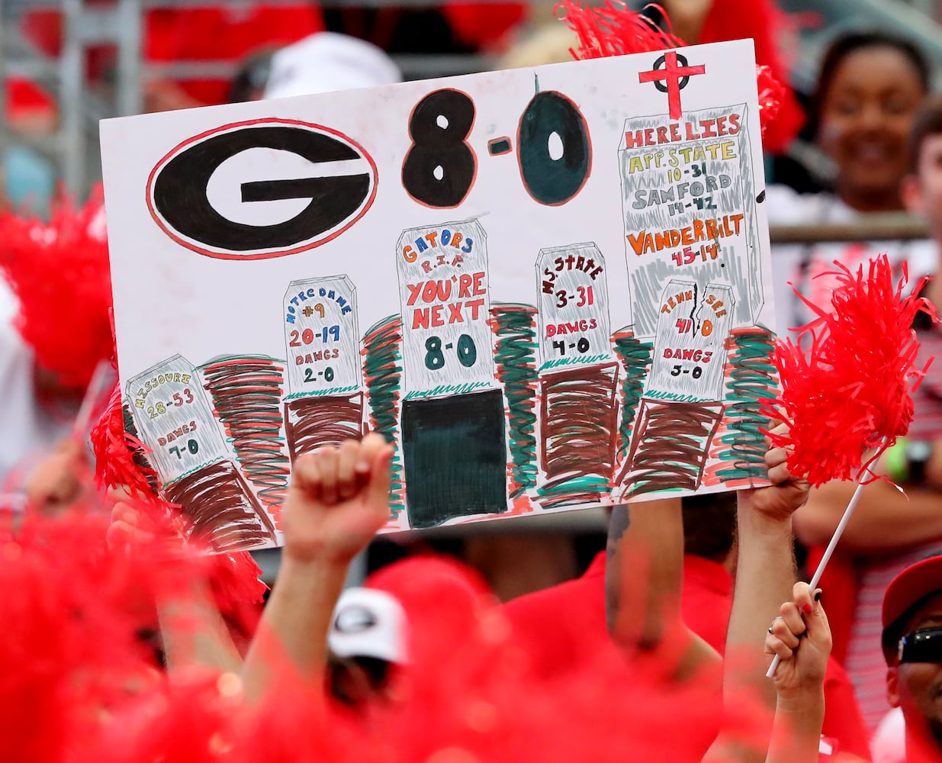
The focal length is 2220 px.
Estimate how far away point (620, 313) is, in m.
2.225
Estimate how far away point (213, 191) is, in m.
2.195
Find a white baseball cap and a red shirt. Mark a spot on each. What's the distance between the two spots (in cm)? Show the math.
White baseball cap: at (329, 66), depth ≈ 367.5 cm
Red shirt: at (702, 607), depth ≈ 252.8 cm
Offset across the image ≈ 92.5 cm
Depth offset = 367.5 − 252.8 = 114.7 cm
Total distance = √(offset across the image² + depth offset²) = √(92.5² + 114.7²) = 147.4 cm
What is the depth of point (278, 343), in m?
2.190
